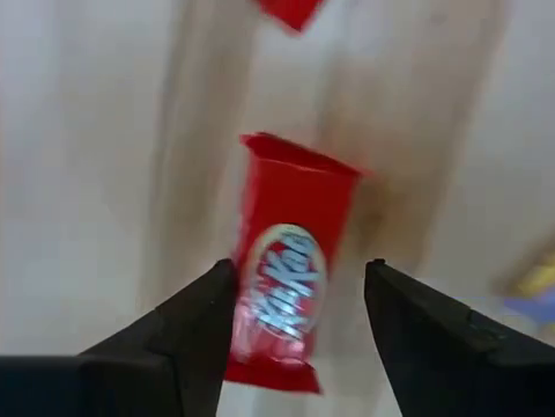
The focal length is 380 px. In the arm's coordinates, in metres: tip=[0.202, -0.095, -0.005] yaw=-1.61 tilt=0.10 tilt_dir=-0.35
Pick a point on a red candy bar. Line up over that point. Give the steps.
Red candy bar: at (301, 183)
Going straight down, the gripper lands at: (301, 277)
Error right in the image: about -0.001 m
Error up in the image: about 0.028 m
Image right, in the arm's axes = (cos(yaw), sin(yaw)) = (cos(-1.61), sin(-1.61)) = (-0.039, -0.999)
Image up, in the arm's axes = (-sin(yaw), cos(yaw)) = (0.999, -0.039)
Move = error right * image right + error up * image up = -0.001 * (-0.039, -0.999) + 0.028 * (0.999, -0.039) = (0.028, 0.000) m
New position = tip + move = (0.202, -0.095) + (0.028, 0.000) = (0.230, -0.095) m
Length of the move = sqrt(0.028^2 + 0.000^2) = 0.028 m
Lined up before the move (within 0.02 m)? 0.028 >= 0.02, so no
